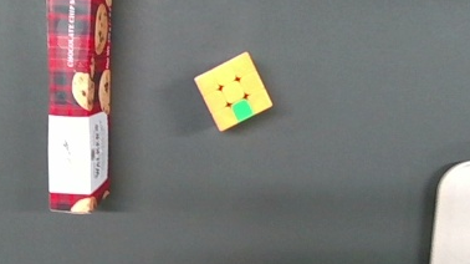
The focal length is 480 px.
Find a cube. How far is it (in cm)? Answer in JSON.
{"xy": [231, 89], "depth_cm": 45.6}
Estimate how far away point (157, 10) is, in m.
0.499
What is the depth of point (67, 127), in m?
0.434
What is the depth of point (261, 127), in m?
0.519
